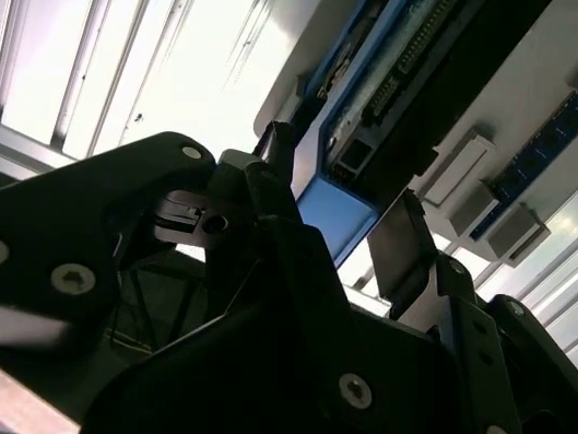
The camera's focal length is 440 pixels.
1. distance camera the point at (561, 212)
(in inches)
11.8
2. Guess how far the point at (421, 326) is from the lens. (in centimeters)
10.4
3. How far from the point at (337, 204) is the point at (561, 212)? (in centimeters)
25.5
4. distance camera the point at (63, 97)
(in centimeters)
27.6
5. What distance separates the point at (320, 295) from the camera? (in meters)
0.078
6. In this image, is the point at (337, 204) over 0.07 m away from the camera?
yes
